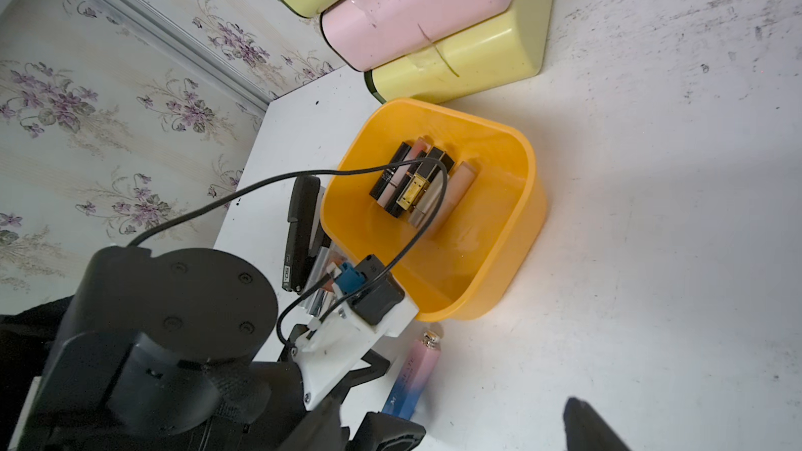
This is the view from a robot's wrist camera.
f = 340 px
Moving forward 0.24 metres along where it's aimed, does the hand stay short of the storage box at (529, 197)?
no

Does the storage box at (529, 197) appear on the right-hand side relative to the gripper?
yes

